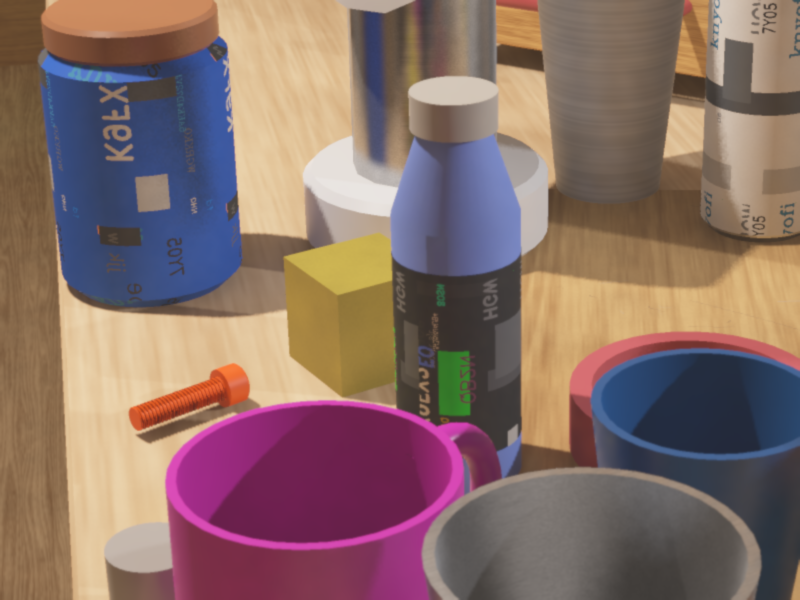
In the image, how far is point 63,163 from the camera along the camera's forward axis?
821 mm

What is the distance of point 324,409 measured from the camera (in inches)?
22.66

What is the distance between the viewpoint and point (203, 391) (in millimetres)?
744

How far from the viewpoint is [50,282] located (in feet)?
8.867

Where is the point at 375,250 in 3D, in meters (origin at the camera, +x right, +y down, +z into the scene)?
(-0.010, -0.020, 0.778)

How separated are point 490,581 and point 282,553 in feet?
0.179

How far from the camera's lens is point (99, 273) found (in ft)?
2.730

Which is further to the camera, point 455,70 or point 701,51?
point 701,51

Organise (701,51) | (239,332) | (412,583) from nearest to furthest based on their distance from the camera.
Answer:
(412,583)
(239,332)
(701,51)

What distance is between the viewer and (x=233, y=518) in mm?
579

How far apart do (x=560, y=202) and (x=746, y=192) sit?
3.97 inches

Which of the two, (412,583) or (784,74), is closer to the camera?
(412,583)

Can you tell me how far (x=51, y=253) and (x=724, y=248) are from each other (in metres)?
2.029

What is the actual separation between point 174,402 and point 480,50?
8.61 inches

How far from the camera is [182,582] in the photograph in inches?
20.96

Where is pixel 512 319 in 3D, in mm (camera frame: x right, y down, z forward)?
(39, 7, 666)

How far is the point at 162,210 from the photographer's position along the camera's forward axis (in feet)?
2.683
